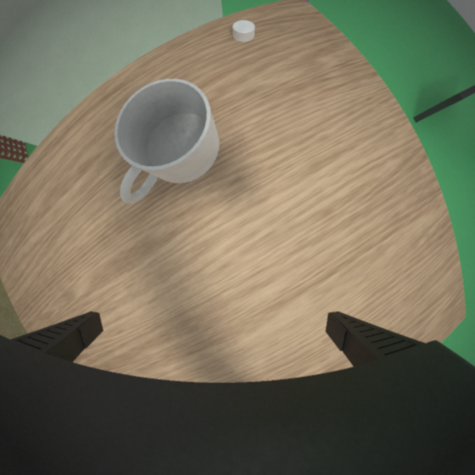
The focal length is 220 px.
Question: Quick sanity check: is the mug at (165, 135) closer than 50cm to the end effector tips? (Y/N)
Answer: Y.

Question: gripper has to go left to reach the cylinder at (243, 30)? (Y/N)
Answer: N.

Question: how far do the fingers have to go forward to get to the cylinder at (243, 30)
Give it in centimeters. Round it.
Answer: Only counting the approach direction, the cylinder at (243, 30) is forward of the fingertip plane by 15cm.

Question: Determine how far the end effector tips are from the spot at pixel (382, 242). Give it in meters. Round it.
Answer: The separation between the fingertips and the spot at pixel (382, 242) measures 0.25m.

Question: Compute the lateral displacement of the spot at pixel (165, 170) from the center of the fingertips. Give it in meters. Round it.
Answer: In the left-right direction, the spot at pixel (165, 170) is displaced from the claw by 0.04m left.

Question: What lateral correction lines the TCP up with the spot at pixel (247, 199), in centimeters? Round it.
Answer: Lining my fingers up with the spot at pixel (247, 199) takes a sideways move of 3cm right.

